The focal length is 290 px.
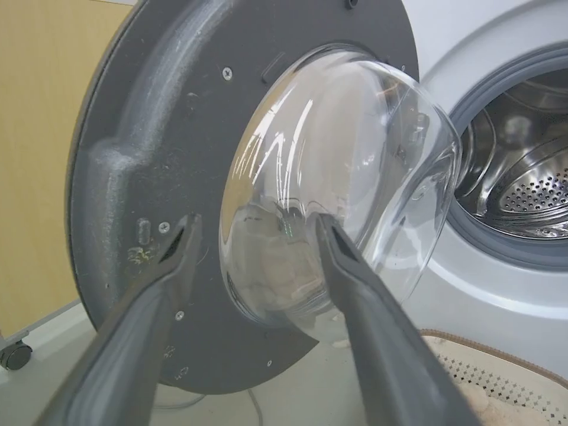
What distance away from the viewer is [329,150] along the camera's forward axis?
225mm

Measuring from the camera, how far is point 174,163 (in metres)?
0.178

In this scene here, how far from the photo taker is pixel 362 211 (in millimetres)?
251

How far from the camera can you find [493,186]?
80.7 cm

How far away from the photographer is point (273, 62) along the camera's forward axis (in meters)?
0.209

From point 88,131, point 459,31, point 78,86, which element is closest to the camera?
point 88,131

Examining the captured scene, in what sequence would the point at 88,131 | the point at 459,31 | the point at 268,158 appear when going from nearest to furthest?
the point at 88,131 → the point at 268,158 → the point at 459,31

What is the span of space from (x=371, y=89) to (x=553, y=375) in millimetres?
600

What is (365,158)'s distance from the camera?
241mm

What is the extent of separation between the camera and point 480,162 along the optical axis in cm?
79.6

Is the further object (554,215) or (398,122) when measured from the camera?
(554,215)

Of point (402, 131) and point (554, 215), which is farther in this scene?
point (554, 215)

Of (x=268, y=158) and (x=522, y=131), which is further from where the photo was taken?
(x=522, y=131)

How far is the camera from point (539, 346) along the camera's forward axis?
0.519 metres

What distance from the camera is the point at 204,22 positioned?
0.170m

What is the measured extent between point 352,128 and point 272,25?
96mm

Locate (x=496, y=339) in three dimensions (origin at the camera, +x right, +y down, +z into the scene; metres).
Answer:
(0.397, 0.237, 0.552)

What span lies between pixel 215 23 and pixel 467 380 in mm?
713

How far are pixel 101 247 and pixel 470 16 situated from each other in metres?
0.526

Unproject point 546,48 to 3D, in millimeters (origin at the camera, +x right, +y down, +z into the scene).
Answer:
(358, -225, 386)

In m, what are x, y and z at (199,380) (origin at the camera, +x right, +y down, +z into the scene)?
(-0.075, 0.150, 0.256)

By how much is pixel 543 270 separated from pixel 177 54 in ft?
2.037

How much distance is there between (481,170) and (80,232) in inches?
36.44
